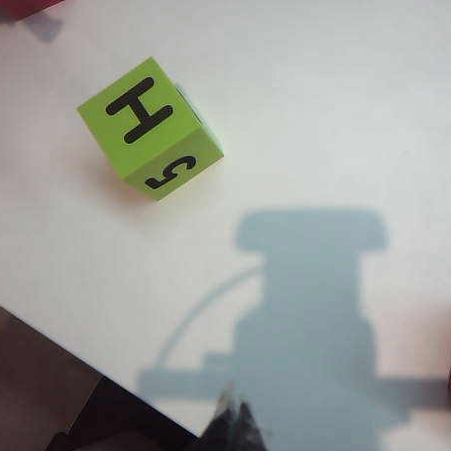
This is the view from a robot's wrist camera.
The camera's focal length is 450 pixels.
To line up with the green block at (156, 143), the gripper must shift left.
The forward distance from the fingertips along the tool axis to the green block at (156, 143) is 16.5 centimetres.
